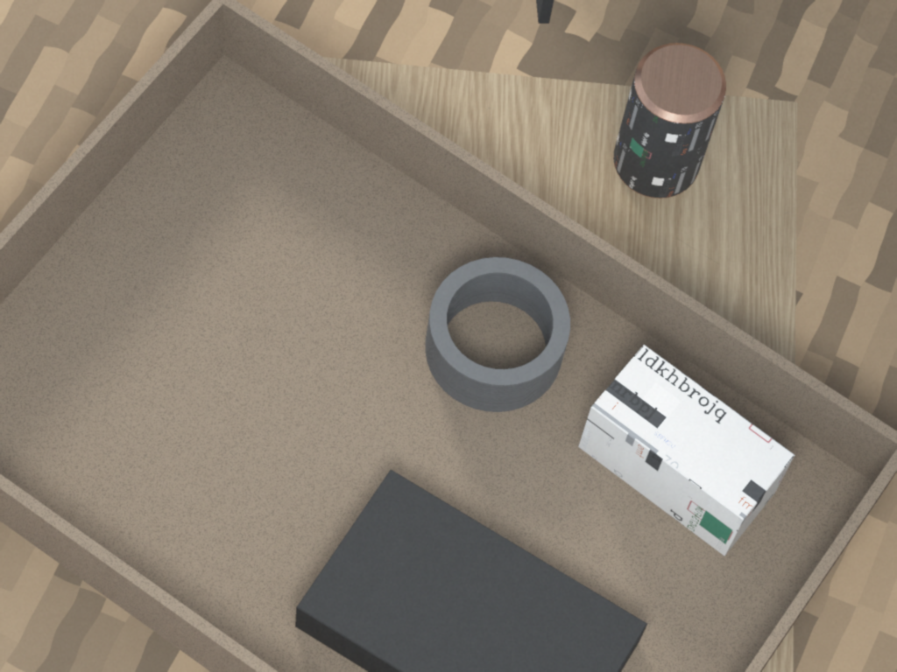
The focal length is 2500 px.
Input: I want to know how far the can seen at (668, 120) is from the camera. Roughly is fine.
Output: 1.8 meters
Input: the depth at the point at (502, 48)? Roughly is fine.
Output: 1.9 meters
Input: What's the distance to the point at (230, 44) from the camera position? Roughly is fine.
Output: 1.9 meters
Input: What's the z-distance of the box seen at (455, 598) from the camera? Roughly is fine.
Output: 1.7 meters
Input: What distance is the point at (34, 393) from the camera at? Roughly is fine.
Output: 1.8 meters
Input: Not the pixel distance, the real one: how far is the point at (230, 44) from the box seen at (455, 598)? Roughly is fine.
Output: 0.5 meters
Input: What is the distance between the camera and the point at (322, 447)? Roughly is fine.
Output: 1.8 meters
